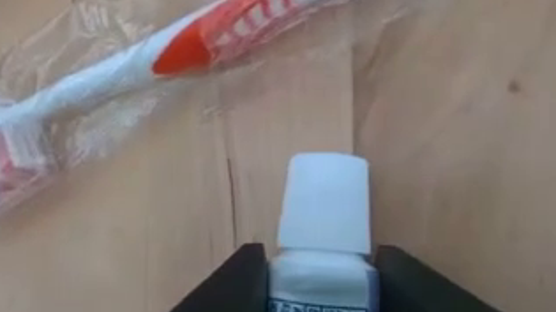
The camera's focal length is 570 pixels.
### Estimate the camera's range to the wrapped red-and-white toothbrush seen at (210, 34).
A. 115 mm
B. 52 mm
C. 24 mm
A.

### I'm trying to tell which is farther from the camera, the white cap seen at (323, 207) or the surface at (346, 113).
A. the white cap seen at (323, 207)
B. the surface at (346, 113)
B.

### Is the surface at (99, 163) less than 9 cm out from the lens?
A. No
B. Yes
A.

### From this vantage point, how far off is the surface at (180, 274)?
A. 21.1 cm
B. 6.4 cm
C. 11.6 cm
C.

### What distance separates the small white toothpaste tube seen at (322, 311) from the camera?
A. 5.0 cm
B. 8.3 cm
B.

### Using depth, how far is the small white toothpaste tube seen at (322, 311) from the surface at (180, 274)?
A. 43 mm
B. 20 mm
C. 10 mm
A.

